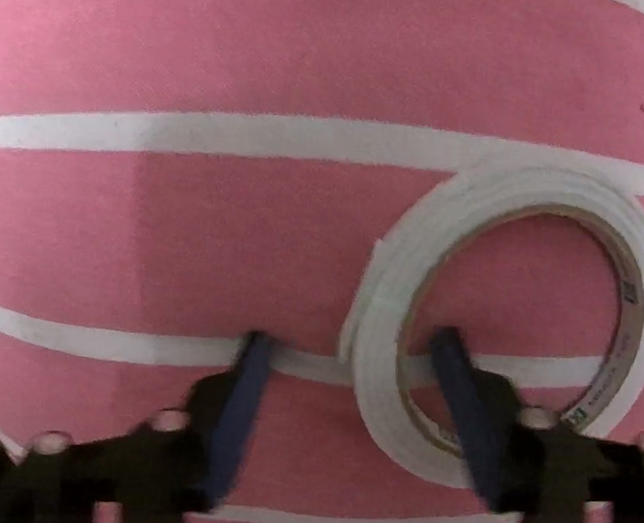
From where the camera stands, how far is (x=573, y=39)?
9.7 centimetres

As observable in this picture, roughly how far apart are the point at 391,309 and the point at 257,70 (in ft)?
0.235

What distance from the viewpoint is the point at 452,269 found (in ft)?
0.362

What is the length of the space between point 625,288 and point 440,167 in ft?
0.240

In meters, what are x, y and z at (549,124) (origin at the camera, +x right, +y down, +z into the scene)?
(0.064, -0.038, 0.102)

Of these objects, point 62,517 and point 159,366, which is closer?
point 62,517

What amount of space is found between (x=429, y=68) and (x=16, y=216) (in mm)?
137

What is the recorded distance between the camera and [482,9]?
9.7cm

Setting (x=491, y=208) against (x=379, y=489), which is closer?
(x=491, y=208)

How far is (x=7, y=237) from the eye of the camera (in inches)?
4.52

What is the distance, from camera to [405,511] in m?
0.128

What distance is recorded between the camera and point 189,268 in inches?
4.43

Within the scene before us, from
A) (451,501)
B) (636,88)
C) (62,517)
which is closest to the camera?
(62,517)

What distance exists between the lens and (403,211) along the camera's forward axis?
0.108 metres

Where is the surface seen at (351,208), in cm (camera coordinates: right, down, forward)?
(0.8, -1.4, 10.8)

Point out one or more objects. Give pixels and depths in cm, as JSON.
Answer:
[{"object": "striped bed", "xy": [286, 48], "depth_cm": 10.1}, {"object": "tape roll", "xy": [500, 294], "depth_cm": 11.1}]

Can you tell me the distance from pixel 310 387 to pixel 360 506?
0.052 m

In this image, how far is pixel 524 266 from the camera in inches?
4.32
